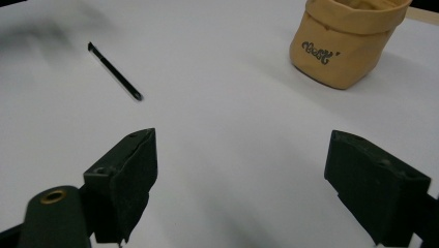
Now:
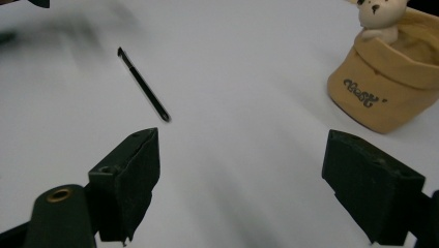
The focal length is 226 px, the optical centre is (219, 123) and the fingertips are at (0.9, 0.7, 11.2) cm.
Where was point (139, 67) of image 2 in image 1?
[109, 58]
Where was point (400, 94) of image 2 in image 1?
[349, 44]
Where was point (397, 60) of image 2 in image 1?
[340, 11]
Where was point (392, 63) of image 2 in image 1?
[337, 15]
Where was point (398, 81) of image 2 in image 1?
[345, 31]
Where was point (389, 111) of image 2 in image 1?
[343, 63]
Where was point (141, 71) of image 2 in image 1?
[112, 61]
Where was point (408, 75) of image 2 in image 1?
[352, 23]
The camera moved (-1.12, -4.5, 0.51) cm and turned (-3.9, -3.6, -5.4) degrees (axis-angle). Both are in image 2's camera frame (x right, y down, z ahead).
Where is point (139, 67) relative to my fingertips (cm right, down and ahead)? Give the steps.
In image 1: (109, 58)
Lens distortion: small
With the camera's turn undone = (109, 58) rotated by (3.9, 3.6, 5.4) degrees = (131, 34)
Parallax in y = 34 - 67 = -33 px
Pixels from centre = 34 - 123 = -89 px
Depth = (focal length · move down - pixels from centre · move ahead) / parallax = (226 · (-4.5) - (-89) · 0.51) / (-33) = (-1017 - (-45.39)) / (-33) = -971.61 / (-33) = 29.4 cm
Right of the camera = (x - centre x) · depth / focal length = (139 - 219) · 29.4 / 226 = -10.4 cm
Down from the camera = (y - centre y) · depth / focal length = (67 - 123) · 29.4 / 226 = -7.3 cm
Offset = (right, down, depth) - fingertips = (-10.4, -7.3, 29.4) - (0.9, 0.7, 11.2) = (-11.3, -8.0, 18.2) cm
Between the fingers? no
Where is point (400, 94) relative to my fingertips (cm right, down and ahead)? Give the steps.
In image 1: (349, 44)
Lens distortion: small
With the camera's turn undone = (349, 44) rotated by (3.9, 3.6, 5.4) degrees = (381, 37)
Parallax in y = 37 - 94 = -57 px
Pixels from centre = 37 - 123 = -86 px
Depth = (focal length · move down - pixels from centre · move ahead) / parallax = (226 · (-4.5) - (-86) · 0.51) / (-57) = (-1017 - (-43.86)) / (-57) = -973.14 / (-57) = 17.1 cm
Right of the camera ≈ 13.9 cm
Down from the camera ≈ -2.2 cm
Offset = (right, down, depth) - fingertips = (13.9, -2.2, 17.1) - (0.9, 0.7, 11.2) = (13.0, -2.9, 5.9) cm
Between the fingers? no
